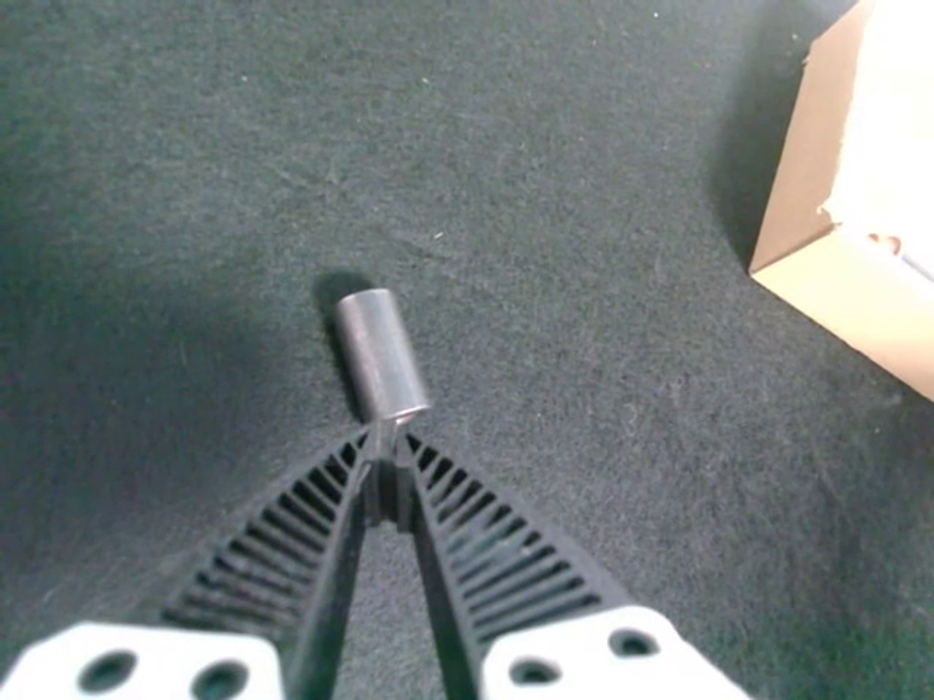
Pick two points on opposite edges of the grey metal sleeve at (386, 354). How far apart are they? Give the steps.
Actual size: about 1.7 cm
Endpoints: (345, 368), (410, 347)
Apparent size = sqrt((410 - 345)^2 + (368 - 347)^2) = 68 px
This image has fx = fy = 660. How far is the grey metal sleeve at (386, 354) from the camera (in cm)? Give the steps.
Distance = focal length * actual size / apparent size = 660 * 1.7 / 68 = 16.5 cm
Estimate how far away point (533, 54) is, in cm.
22.9
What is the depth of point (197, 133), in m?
0.18
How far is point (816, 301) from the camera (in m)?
0.23
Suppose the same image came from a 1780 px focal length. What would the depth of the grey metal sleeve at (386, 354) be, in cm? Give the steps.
Distance = focal length * actual size / apparent size = 1780 * 1.7 / 68 = 44.5 cm
